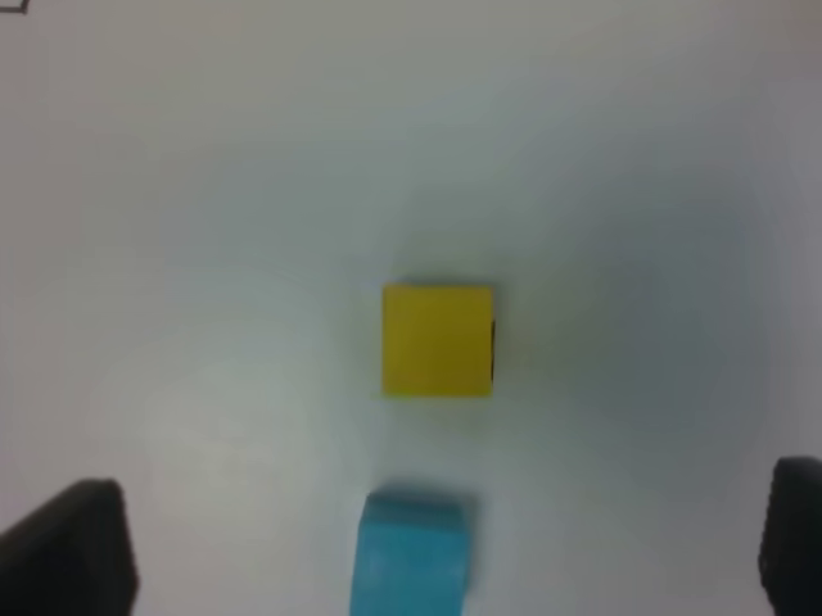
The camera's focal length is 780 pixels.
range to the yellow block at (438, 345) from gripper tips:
16 centimeters
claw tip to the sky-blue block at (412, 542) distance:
17 centimeters
